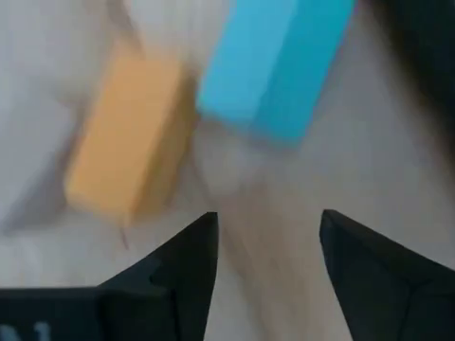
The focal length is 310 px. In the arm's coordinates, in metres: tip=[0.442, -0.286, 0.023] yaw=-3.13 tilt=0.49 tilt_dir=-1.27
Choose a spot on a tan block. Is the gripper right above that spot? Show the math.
Tan block: pixel (130, 151)
Spot straight below the gripper: (272, 222)
Offset right in the image: about -0.049 m
Offset up in the image: about 0.026 m
Image right, in the arm's axes = (cos(yaw), sin(yaw)) = (cos(-3.13), sin(-3.13)) = (-1.000, -0.012)
Image up, in the arm's axes = (-sin(yaw), cos(yaw)) = (0.012, -1.000)
Move = offset right * image right + offset up * image up = -0.049 * (-1.000, -0.012) + 0.026 * (0.012, -1.000) = (0.049, -0.025) m
Target = tip + move = (0.442, -0.286) + (0.049, -0.025) = (0.491, -0.311) m
Distance to move = sqrt(0.049^2 + (-0.025)^2) = 0.055 m
Lined up (within 0.02 m)? 0.055 >= 0.02, so no
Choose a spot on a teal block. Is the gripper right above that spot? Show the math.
Teal block: pixel (261, 86)
Spot straight below the gripper: (272, 222)
Offset right in the image: about -0.001 m
Offset up in the image: about 0.044 m
Image right, in the arm's axes = (cos(yaw), sin(yaw)) = (cos(-3.13), sin(-3.13)) = (-1.000, -0.012)
Image up, in the arm's axes = (-sin(yaw), cos(yaw)) = (0.012, -1.000)
Move = offset right * image right + offset up * image up = -0.001 * (-1.000, -0.012) + 0.044 * (0.012, -1.000) = (0.002, -0.044) m
Target = tip + move = (0.442, -0.286) + (0.002, -0.044) = (0.444, -0.330) m
Distance to move = sqrt(0.002^2 + (-0.044)^2) = 0.044 m
Lined up (within 0.02 m)? 0.044 >= 0.02, so no
